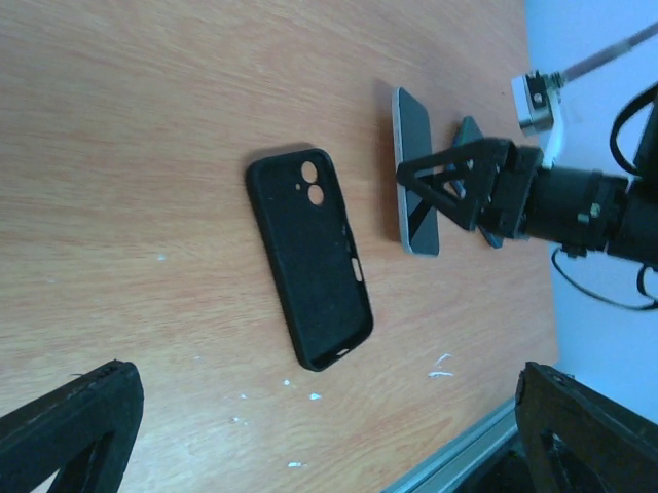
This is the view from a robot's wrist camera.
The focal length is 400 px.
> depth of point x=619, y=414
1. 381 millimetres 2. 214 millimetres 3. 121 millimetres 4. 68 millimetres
4. 68 millimetres
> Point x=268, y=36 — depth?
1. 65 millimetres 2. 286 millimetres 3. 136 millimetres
2. 286 millimetres
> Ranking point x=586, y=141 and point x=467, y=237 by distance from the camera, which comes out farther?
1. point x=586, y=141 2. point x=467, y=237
1. point x=586, y=141
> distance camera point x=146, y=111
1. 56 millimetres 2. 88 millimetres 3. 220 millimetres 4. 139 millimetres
3. 220 millimetres
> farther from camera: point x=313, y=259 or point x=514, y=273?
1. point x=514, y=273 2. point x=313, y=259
1. point x=514, y=273
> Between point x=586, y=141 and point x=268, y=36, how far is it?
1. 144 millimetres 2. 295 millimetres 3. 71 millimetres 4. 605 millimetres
4. 605 millimetres
